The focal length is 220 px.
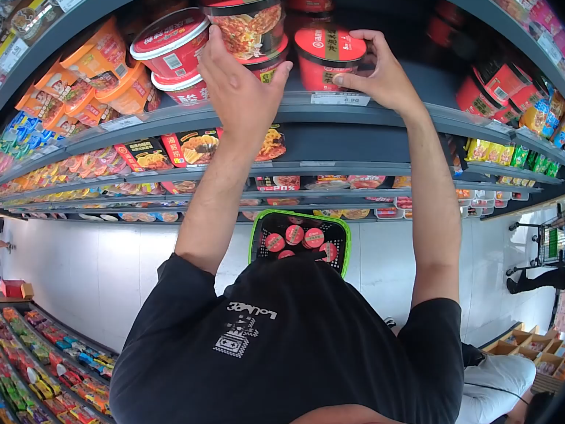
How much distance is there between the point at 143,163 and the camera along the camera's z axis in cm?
61.3

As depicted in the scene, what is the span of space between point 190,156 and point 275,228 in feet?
2.985

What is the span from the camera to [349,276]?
1.520m

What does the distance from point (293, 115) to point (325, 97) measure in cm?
16.3

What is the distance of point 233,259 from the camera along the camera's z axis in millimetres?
1584

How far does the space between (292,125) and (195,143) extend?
0.916ft

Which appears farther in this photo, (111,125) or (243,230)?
(243,230)

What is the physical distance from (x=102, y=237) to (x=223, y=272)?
1323mm

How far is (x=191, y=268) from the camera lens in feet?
1.027

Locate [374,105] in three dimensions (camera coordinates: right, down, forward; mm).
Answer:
(163, -183, 336)

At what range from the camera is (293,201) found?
1192mm

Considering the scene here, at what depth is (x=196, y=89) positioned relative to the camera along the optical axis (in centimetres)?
30.5

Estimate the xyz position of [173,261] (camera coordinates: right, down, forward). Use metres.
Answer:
(-0.172, 0.080, 0.320)

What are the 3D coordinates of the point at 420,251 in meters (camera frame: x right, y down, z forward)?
(0.238, 0.070, 0.329)

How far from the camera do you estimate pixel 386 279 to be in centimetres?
162.7

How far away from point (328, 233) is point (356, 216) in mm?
292

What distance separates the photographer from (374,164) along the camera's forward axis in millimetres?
695

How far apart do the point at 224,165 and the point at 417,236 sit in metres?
0.331

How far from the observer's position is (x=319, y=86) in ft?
1.051
